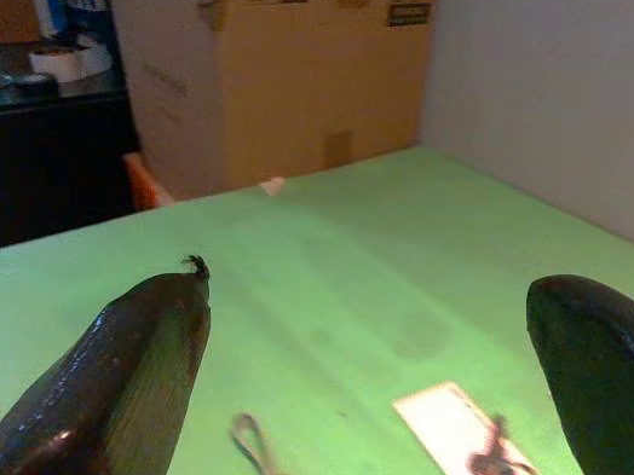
* **estimated depth of the white card:** 31.1 centimetres
